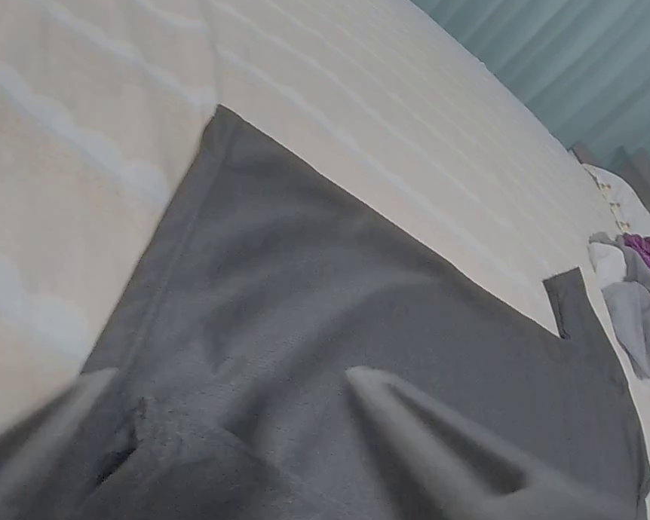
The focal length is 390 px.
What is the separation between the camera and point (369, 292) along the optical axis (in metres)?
0.219

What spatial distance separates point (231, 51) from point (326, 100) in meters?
0.090

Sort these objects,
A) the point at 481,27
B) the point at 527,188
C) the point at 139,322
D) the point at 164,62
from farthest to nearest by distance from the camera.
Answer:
the point at 481,27 > the point at 527,188 > the point at 164,62 > the point at 139,322

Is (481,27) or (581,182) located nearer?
(581,182)

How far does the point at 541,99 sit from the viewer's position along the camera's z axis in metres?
1.527

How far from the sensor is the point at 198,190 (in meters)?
0.172

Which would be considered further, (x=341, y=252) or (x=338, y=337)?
(x=341, y=252)

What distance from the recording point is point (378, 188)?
295 millimetres

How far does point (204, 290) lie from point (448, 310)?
0.173m

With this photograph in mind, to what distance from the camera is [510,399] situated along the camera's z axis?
0.272m

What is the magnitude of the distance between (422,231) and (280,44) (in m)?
0.206

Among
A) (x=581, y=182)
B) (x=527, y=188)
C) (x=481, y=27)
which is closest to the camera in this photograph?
(x=527, y=188)

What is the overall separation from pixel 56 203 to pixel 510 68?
1752mm

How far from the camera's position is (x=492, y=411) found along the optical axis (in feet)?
0.820

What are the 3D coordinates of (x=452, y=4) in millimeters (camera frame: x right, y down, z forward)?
(537, -941, 1296)

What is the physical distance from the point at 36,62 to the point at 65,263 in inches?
4.59

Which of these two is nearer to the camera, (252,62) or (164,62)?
(164,62)

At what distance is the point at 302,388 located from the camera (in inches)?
6.34

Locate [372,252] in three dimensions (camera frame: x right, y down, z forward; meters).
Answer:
(0.028, -0.004, 0.238)

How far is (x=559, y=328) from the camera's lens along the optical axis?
1.347ft

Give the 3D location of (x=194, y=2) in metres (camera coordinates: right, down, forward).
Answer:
(-0.103, -0.215, 0.269)

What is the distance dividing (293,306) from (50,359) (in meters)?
0.103

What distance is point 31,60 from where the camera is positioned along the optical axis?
144 millimetres
